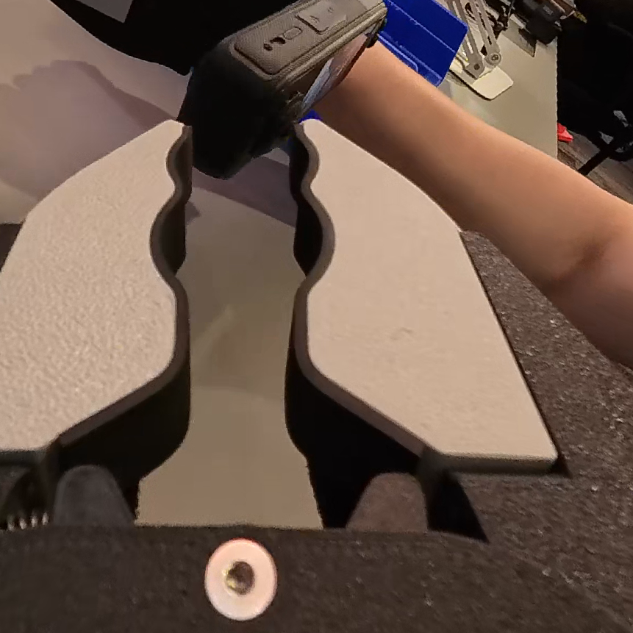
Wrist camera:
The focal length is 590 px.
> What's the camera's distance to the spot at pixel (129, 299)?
About 8.0 cm
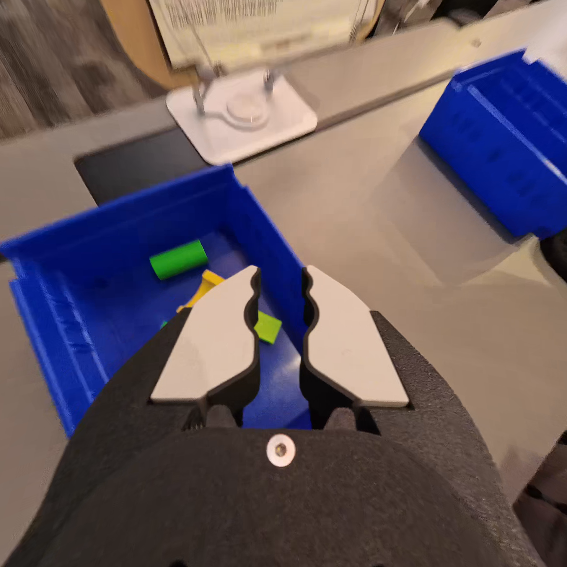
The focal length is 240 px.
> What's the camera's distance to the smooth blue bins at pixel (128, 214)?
About 23.6 cm
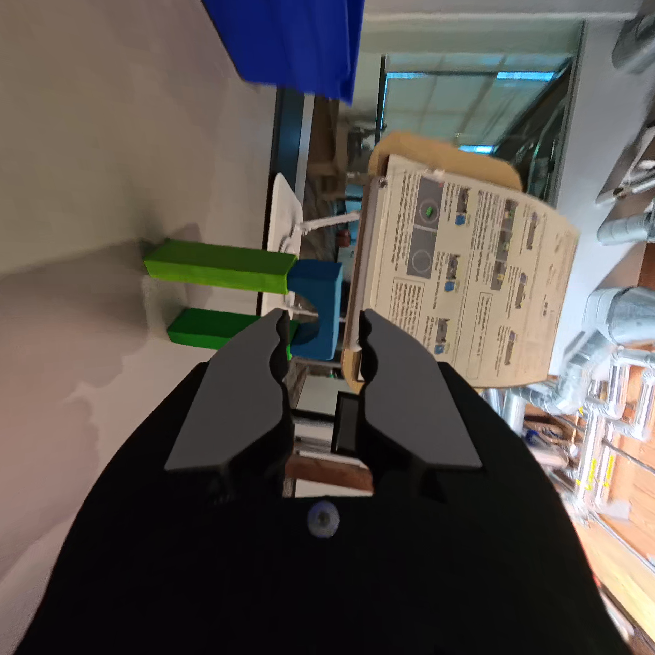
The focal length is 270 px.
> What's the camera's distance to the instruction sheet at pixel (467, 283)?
About 38.6 cm
